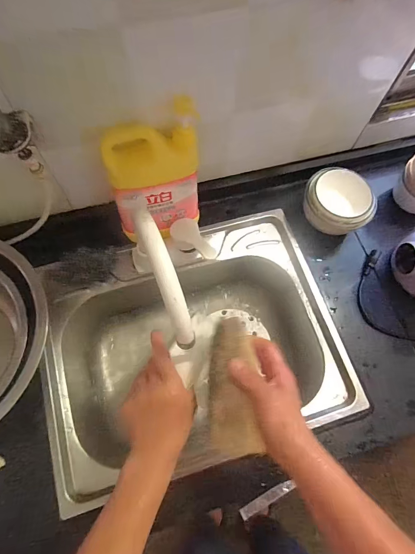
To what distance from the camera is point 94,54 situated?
21.71 inches

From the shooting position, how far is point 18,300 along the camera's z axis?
1.660 ft

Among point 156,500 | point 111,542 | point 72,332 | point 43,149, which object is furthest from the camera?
point 72,332

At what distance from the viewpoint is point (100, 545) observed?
0.302 meters

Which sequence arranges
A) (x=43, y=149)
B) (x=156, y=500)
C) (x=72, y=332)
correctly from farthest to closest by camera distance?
1. (x=72, y=332)
2. (x=43, y=149)
3. (x=156, y=500)

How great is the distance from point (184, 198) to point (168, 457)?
391 millimetres

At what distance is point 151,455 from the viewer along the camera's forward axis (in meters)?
0.355

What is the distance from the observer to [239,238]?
651 mm

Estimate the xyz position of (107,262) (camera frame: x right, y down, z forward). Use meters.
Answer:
(-0.188, -0.028, 0.588)

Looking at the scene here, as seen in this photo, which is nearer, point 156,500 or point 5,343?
point 156,500

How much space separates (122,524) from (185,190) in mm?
456

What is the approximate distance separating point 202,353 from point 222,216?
0.346m

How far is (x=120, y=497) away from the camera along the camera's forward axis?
1.089ft

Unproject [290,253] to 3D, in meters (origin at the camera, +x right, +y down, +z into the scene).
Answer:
(0.169, -0.047, 0.642)

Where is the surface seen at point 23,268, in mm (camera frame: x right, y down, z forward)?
(-298, -14, 505)

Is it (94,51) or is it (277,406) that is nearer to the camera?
(277,406)

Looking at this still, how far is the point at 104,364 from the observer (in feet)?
2.257

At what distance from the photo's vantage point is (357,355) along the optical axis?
0.582 meters

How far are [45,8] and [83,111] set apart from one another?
0.145 metres

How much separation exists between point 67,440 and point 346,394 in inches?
18.83

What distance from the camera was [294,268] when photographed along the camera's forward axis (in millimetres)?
635

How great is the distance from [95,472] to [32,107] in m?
0.611

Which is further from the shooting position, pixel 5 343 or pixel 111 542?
pixel 5 343
